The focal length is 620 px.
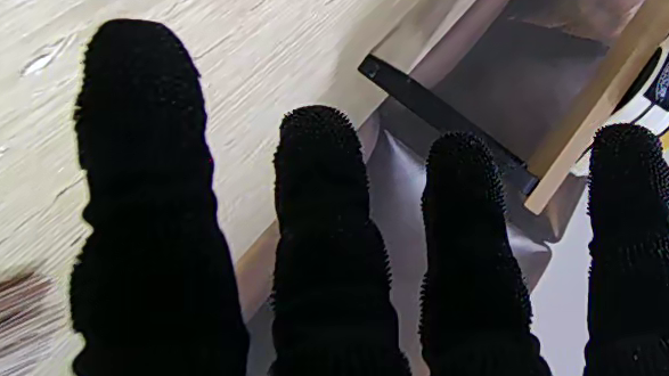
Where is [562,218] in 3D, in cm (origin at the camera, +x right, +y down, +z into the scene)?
(22.9, 3.2, 60.6)

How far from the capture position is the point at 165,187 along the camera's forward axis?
0.271ft

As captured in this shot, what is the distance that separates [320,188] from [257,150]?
0.297 metres

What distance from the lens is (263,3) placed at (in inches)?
10.24

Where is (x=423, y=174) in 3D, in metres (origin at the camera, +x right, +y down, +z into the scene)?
(0.088, -0.013, 0.606)

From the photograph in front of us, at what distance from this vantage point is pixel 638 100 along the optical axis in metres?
0.378

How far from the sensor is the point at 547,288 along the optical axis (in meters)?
0.591

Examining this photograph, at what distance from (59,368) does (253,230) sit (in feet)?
0.578

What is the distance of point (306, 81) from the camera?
383 mm

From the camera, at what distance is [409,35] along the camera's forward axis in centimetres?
53.5

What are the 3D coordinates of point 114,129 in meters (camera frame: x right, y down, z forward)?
(-0.026, -0.008, 0.083)

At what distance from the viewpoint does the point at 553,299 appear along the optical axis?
585 millimetres

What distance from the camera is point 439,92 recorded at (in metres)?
0.648

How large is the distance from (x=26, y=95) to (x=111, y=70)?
110 millimetres

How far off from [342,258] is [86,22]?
122 millimetres

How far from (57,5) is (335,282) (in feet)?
0.381

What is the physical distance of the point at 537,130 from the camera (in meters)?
0.649
